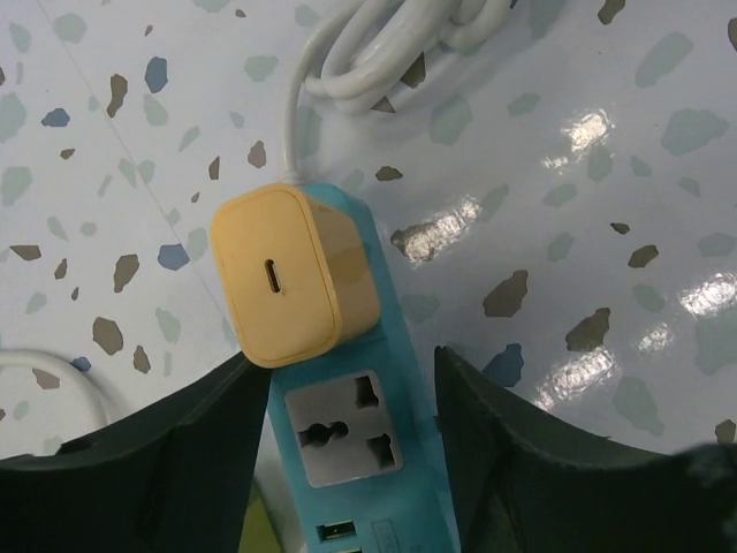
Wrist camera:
Prompt: How far away is the yellow-tan plug located at (294, 275) from the hand's fingertips?
Response: 4.9 cm

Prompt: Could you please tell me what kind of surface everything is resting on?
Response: The items are resting on a shiny white surface with green, brown and blue speckles.

Prompt: Align with the teal power strip located at (399, 346): left or right?
Response: right

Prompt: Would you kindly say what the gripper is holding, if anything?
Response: The gripper's black fingers are apart and do not appear to be holding anything.

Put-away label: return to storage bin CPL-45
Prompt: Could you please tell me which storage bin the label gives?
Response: Bin CPL-45

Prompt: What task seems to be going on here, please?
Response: It looks like a yellow adapter is being plugged into or unplugged from a power strip.

